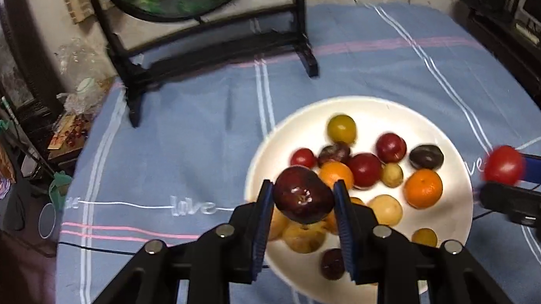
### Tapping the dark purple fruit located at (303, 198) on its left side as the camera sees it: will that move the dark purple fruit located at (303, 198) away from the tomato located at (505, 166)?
No.

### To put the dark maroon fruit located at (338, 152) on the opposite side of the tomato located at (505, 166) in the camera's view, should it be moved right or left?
Right.

